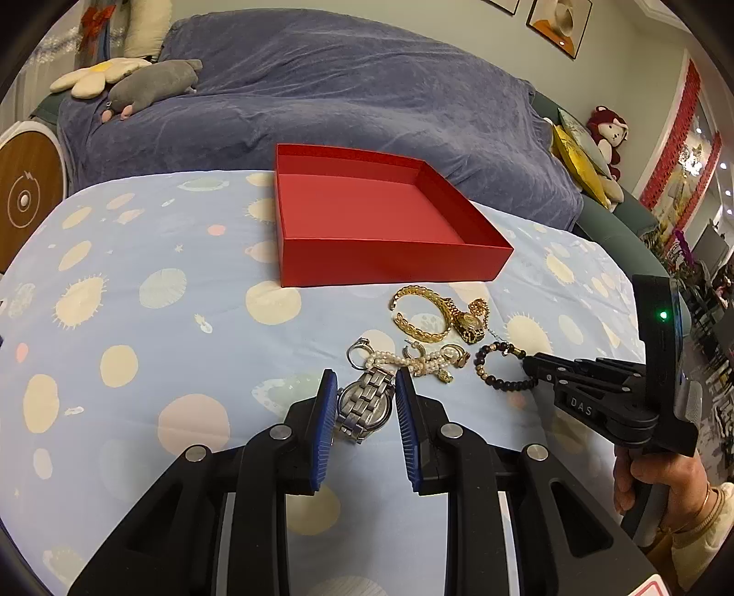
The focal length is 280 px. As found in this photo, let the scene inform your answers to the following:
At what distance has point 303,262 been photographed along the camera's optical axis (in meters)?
0.215

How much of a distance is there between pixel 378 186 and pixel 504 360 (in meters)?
0.313

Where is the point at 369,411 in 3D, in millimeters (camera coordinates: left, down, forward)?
(0, 44, 115)

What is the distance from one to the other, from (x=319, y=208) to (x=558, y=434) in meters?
0.350

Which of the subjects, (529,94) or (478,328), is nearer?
(478,328)

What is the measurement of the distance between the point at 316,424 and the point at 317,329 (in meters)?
0.131

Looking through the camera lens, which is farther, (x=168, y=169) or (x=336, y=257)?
(x=168, y=169)

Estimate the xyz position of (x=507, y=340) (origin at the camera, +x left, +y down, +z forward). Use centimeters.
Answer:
(-13.6, 3.1, 25.6)

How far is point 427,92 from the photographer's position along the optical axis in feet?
3.224

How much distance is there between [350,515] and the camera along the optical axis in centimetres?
12.9

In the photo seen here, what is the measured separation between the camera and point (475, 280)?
0.304 metres

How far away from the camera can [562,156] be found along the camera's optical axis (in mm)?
1133

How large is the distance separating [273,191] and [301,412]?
324 mm

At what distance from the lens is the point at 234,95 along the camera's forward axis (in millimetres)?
749

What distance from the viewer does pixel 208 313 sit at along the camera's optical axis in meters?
0.194

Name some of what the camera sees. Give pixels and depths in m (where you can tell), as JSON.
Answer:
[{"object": "red doll", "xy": [606, 133]}, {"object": "dark bead bracelet", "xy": [498, 372]}, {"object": "gold cuff", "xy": [420, 317], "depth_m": 0.246}, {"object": "silver watch", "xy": [367, 406], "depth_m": 0.116}, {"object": "blue blanket-covered sofa", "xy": [344, 92], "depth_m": 0.903}, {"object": "empty red box", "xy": [367, 216], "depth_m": 0.342}]

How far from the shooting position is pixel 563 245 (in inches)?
19.31
